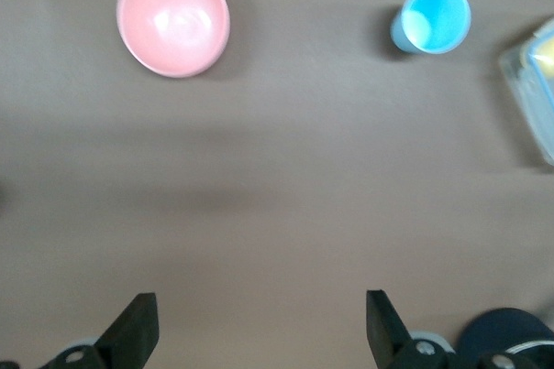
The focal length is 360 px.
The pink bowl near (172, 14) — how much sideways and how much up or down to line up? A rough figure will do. Left: 137 mm / up: 225 mm.
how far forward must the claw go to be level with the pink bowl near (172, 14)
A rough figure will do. 335 mm.
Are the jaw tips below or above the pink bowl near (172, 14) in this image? Below.
